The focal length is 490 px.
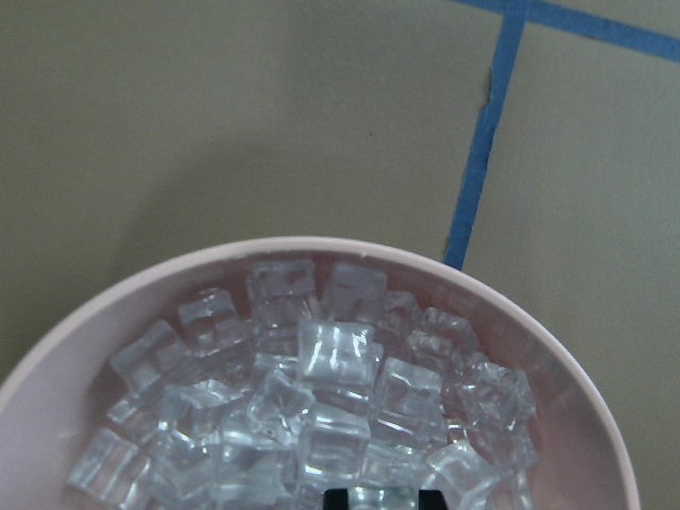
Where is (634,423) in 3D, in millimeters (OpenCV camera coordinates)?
(149, 87, 249)

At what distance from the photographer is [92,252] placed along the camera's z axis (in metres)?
0.224

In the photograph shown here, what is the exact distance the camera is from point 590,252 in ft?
0.776

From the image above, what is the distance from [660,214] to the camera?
0.236 meters

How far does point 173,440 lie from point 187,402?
0.015 metres

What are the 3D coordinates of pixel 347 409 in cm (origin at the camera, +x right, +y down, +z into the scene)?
(0.2, 5.6, 17.5)

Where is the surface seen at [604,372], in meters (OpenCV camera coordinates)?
(0.131, 0.059, 0.245)

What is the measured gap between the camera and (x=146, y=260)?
226mm

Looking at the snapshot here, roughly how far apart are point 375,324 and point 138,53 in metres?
0.156

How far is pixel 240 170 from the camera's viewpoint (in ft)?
0.731

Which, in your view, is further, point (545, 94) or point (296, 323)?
point (545, 94)

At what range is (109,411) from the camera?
0.608ft

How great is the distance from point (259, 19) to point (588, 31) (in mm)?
148

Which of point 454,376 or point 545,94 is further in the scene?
point 545,94

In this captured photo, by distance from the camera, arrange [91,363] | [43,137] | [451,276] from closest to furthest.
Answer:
[451,276], [91,363], [43,137]

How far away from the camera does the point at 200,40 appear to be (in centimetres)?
21.5

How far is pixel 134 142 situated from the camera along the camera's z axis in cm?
21.9

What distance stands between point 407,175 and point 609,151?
3.79 inches

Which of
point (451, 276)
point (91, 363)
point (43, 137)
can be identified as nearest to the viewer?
point (451, 276)

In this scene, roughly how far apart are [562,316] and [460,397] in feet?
0.288

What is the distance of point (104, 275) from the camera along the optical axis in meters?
0.225

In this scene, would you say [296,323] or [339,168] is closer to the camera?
[296,323]

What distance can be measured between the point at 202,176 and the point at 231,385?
0.094 m
